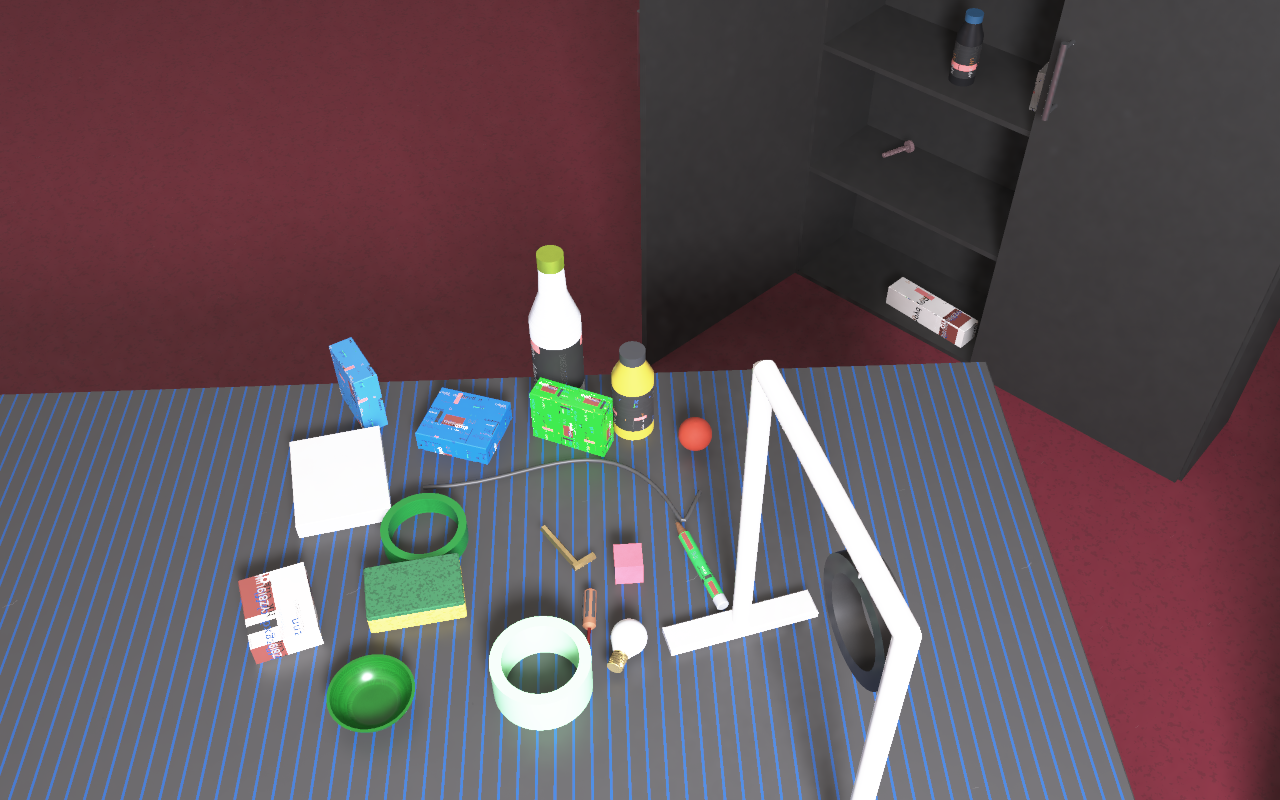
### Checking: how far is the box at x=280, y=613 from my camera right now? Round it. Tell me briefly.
It's about 4 feet away.

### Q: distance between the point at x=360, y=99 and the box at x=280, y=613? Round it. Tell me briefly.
7 feet or so.

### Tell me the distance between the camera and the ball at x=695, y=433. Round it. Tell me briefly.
That's 5 feet.

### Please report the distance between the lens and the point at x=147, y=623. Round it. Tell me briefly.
4 feet or so.

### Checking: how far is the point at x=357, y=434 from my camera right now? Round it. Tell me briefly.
Depth: 5 feet.

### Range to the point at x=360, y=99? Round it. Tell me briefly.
About 10 feet.

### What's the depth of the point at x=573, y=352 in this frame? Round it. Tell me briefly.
Estimated at 5 feet.

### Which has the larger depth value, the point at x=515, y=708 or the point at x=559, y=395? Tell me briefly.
The farther one is the point at x=559, y=395.

